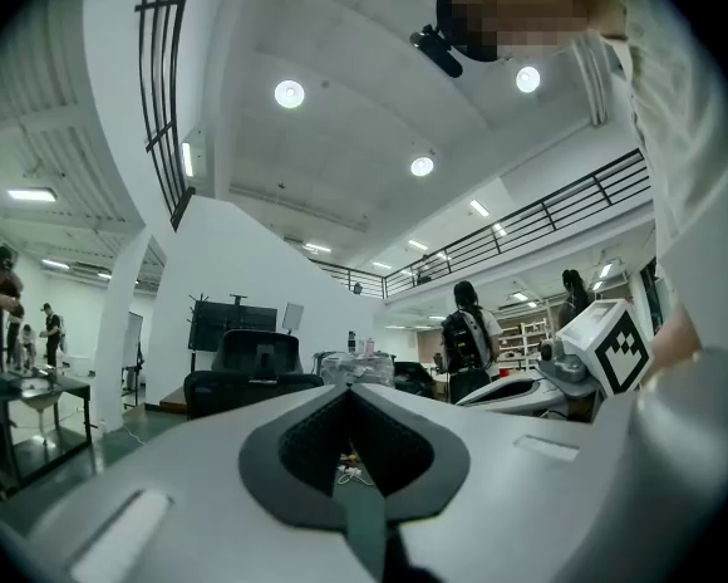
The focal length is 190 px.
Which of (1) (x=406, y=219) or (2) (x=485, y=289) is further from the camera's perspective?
(1) (x=406, y=219)

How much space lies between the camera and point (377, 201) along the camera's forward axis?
6.15 metres

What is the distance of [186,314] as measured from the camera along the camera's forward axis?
6.577ft

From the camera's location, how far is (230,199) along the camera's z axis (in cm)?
520.5

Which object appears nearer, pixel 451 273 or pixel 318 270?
pixel 318 270

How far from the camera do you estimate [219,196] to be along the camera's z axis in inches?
159.34

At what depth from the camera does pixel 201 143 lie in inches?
122.14

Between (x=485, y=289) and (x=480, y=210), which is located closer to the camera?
(x=485, y=289)

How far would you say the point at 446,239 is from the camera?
757.0 centimetres

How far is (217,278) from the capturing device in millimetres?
2385

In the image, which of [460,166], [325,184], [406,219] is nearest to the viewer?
[460,166]

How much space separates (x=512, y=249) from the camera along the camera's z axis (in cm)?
320.8

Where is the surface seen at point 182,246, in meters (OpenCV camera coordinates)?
(-2.788, -0.698, 2.143)

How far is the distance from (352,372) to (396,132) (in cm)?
532.1

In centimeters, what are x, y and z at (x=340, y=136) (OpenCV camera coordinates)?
(-52.9, -398.5, 400.8)

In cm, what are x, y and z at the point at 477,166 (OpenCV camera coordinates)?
(324.6, -348.1, 435.0)

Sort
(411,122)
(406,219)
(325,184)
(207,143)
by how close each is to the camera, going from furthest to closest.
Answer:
(406,219) → (325,184) → (411,122) → (207,143)

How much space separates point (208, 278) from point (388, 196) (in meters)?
5.62

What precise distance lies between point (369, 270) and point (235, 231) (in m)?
7.71

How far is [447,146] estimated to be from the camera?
405.9 cm

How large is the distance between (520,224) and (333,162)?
203.63 inches

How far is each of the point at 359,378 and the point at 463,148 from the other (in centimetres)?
579.9

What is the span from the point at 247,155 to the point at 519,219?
24.074 ft
